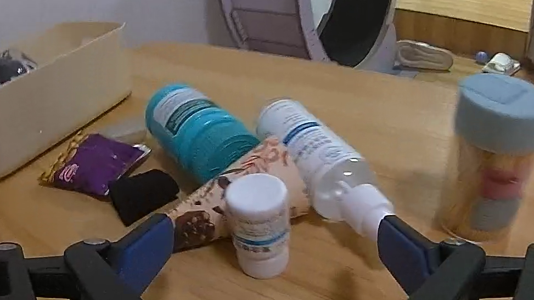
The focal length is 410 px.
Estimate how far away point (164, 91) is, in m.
0.279
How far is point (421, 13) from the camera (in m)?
1.953
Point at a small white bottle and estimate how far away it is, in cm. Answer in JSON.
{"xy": [258, 225], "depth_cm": 17.2}
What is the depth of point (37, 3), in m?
0.822
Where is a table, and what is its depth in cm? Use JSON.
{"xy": [374, 285], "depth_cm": 18.1}
